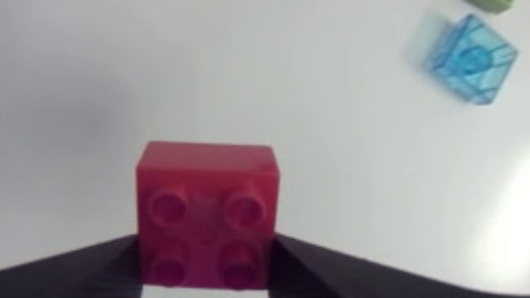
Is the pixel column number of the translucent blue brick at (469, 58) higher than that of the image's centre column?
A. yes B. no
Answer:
A
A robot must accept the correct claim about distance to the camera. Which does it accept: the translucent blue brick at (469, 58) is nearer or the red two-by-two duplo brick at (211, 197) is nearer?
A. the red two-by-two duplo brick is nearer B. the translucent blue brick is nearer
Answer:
A
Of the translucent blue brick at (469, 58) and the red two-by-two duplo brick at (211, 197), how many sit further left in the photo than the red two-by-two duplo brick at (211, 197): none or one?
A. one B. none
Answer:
B
